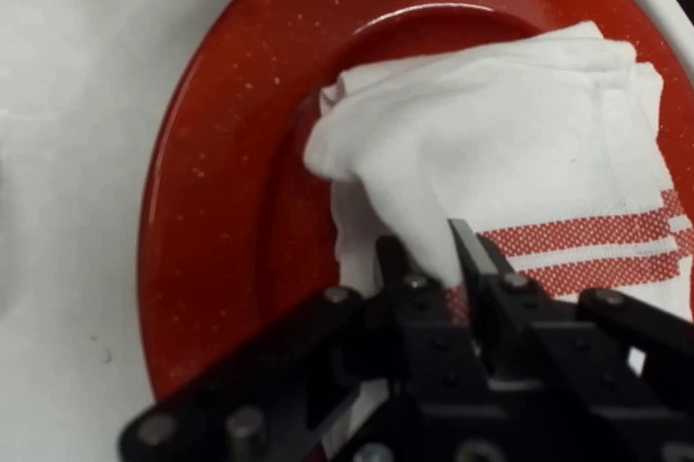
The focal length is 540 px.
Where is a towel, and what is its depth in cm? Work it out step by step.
Position in the image: (493, 134)
Edge pixels: (306, 146), (668, 173)
Size in pixels = √((668 - 306)² + (173 - 146)²) = 363 px
Real size ≈ 12.6 cm
Distance from the camera = focal length · real size / size in pixels = 540 · 12.6 / 363 = 18.7 cm
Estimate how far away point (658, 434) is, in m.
0.08
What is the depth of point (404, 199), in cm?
15.5
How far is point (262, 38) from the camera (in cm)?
17.1
